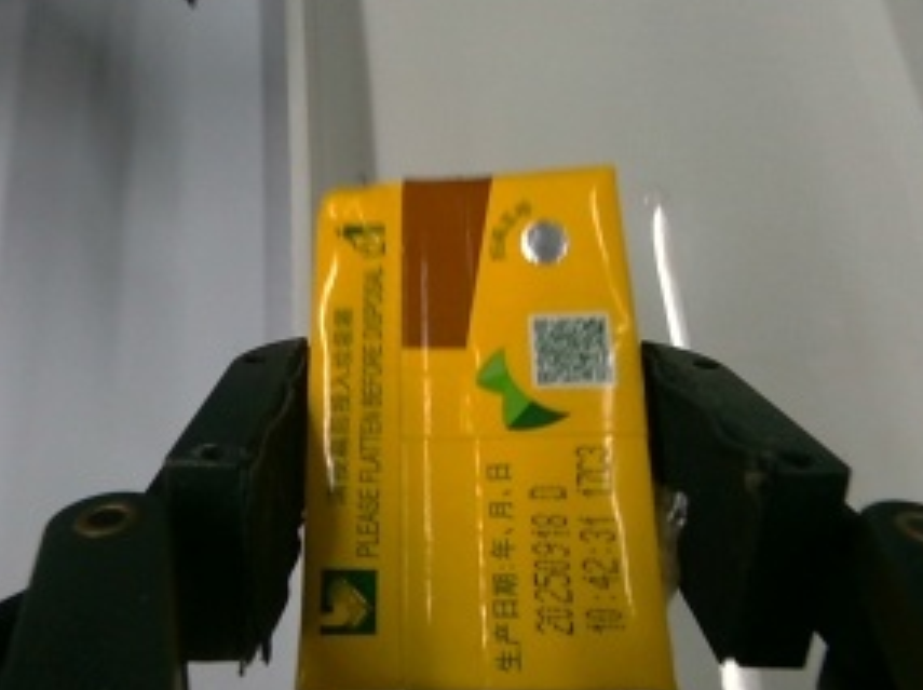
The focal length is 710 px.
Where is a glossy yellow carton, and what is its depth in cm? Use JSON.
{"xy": [484, 591], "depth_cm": 7.0}
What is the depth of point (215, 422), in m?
0.077
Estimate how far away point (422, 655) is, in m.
0.069
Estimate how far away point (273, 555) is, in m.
0.075
